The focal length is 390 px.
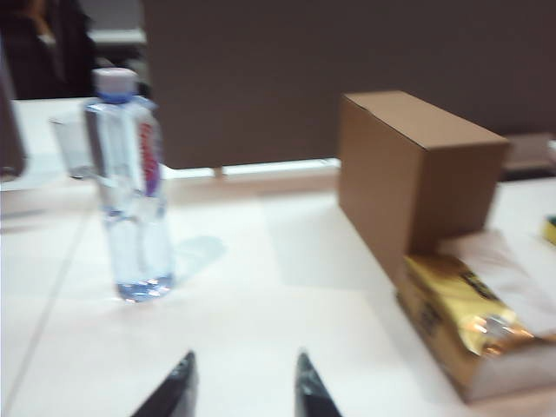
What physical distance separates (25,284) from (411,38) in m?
0.678

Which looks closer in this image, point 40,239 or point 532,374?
point 532,374

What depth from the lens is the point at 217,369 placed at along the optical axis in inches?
13.72

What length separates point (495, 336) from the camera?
308 mm

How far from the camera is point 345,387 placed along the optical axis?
1.095 feet

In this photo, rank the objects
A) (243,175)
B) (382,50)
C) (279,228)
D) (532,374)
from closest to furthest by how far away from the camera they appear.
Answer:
1. (532,374)
2. (279,228)
3. (382,50)
4. (243,175)

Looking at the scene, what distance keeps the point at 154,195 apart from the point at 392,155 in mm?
249

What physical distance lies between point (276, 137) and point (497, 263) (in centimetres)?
43.3

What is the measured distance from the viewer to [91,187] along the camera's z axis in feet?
2.251

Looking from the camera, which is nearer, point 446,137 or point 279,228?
point 446,137

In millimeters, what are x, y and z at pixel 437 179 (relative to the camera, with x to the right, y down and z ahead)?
(145, -29, 378)

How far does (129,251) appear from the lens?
1.304 ft

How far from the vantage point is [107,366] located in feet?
1.151

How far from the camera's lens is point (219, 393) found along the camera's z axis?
32.8 centimetres

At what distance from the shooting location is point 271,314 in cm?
41.1

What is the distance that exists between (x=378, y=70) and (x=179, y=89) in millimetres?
343

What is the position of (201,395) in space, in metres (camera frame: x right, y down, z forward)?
(-0.069, 0.153, 0.326)
